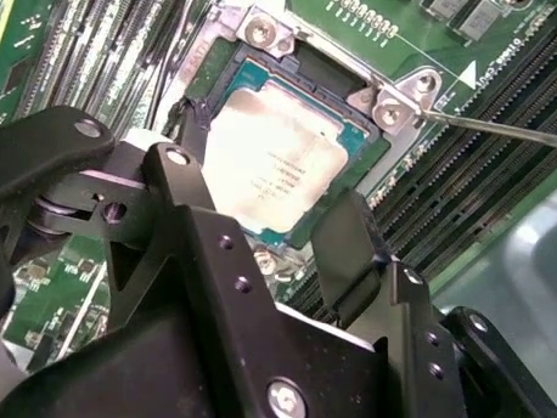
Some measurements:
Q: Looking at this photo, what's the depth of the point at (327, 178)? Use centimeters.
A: about 16.0cm
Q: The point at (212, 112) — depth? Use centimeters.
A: about 14.8cm
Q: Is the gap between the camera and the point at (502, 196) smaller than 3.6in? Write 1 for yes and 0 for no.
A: 0
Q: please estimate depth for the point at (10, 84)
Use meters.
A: about 0.127m
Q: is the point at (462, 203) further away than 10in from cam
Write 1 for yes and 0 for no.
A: 0
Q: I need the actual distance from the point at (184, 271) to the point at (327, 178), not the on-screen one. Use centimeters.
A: about 8.6cm
